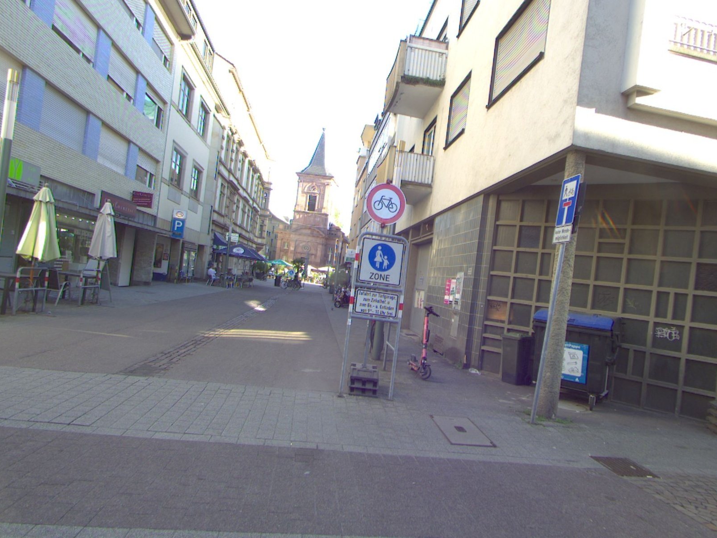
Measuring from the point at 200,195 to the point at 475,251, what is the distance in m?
25.3

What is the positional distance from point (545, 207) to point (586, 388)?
3.44m

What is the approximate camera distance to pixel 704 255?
6794mm

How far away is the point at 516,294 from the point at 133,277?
19.6 m

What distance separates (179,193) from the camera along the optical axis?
85.7 ft

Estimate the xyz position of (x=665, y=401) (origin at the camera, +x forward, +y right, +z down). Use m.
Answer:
(6.93, 5.07, 2.10)

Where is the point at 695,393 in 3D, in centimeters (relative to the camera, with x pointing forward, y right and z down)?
(663, 535, 191)

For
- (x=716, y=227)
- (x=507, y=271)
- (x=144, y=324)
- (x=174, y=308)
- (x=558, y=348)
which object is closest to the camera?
(x=558, y=348)

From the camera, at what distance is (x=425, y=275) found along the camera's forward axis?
15188mm

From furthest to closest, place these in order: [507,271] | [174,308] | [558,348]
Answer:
[174,308], [507,271], [558,348]

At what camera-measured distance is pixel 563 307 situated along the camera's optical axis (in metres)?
5.88

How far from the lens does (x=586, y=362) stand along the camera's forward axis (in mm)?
6730

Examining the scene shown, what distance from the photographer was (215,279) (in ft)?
99.0

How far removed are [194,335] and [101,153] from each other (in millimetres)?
10548

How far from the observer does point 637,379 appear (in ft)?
23.5

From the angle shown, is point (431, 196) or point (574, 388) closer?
point (574, 388)

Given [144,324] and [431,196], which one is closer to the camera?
[144,324]

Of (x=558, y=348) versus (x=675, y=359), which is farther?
(x=675, y=359)

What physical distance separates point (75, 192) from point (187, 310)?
537cm

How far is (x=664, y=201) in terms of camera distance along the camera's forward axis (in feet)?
23.7

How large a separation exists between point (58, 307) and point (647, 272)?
13055mm

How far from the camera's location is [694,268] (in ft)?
22.4

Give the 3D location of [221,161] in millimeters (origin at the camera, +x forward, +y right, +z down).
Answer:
(34939, -10454, -7938)
